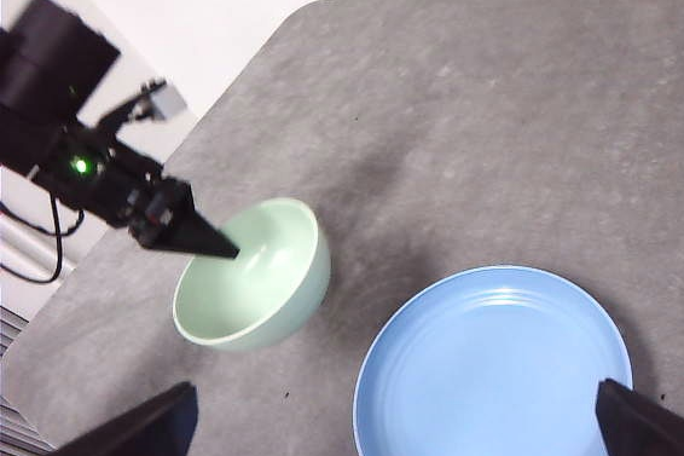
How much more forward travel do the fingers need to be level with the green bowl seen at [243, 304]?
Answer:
33.5cm
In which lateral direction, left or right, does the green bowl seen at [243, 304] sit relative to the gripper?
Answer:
left
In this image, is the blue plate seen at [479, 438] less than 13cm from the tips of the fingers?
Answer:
no
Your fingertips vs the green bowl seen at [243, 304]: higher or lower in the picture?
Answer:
lower
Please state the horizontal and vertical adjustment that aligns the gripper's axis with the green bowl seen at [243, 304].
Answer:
left by 13.6cm, then down by 13.4cm
